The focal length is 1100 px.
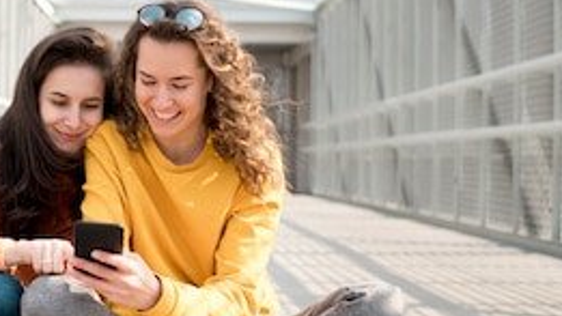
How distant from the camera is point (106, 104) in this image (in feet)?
7.89

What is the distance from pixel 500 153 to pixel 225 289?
577cm

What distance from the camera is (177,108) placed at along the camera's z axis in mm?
2216

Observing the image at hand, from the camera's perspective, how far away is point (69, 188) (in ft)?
7.78

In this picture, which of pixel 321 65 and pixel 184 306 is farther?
pixel 321 65

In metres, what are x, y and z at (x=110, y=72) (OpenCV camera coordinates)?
(-0.37, -0.19, 2.40)

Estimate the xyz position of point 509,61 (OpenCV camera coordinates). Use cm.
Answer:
(151, -65, 756)

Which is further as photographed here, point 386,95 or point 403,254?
point 386,95

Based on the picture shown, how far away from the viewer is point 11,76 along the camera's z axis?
13.2 meters

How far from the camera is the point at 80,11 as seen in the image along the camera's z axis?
56.1ft

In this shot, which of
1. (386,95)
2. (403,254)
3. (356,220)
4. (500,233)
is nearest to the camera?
(403,254)

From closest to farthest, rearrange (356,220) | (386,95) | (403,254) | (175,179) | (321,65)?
(175,179) < (403,254) < (356,220) < (386,95) < (321,65)

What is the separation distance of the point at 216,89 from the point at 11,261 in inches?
22.1

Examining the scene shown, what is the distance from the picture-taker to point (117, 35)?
1807 centimetres

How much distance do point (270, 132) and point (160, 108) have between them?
0.30m

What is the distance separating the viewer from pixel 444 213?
30.4ft

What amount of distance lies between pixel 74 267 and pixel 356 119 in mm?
12072

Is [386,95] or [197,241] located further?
[386,95]

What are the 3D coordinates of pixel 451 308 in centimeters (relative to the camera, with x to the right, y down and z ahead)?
(60, 53, 402)

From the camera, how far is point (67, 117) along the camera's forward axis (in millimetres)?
2319

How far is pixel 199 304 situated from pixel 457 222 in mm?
6710

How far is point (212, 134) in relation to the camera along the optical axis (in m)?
2.33

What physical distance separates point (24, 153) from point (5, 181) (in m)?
0.07
